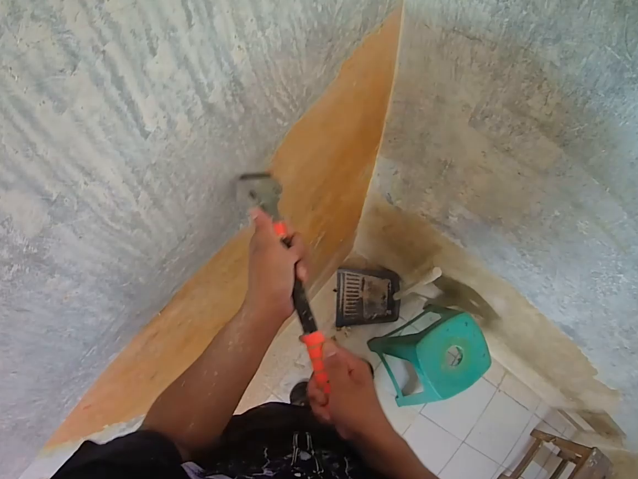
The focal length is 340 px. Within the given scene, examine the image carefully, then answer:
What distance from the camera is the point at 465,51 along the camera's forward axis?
1.559 ft

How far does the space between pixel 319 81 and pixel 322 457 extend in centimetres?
48.3

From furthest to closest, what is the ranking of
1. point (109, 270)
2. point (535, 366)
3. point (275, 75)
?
point (535, 366), point (275, 75), point (109, 270)

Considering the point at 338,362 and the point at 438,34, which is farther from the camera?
the point at 438,34

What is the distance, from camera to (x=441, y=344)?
1.02 m

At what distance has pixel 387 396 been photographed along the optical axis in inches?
55.12

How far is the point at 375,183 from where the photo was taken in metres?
1.04

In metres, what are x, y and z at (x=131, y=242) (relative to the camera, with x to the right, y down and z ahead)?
(-0.178, 0.004, 0.291)

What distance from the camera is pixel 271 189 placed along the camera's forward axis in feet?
1.40

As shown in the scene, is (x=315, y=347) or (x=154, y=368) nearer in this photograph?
(x=315, y=347)

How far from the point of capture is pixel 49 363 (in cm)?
26.7

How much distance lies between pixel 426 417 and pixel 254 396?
0.82 m

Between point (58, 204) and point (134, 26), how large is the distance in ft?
0.45

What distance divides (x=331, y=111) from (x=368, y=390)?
15.39 inches

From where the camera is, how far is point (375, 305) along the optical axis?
1.51 m

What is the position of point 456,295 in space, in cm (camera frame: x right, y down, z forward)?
(53.3, 21.1, 121.5)

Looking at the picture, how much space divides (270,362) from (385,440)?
1202 mm

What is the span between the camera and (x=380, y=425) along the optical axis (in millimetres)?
348

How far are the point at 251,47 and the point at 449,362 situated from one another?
3.463 feet

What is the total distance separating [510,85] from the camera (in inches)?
18.37

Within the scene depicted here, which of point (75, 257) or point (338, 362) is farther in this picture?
point (338, 362)

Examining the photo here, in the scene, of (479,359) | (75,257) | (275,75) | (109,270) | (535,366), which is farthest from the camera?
(535,366)

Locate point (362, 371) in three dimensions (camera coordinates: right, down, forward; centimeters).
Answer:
(5.6, 15.5, 38.2)
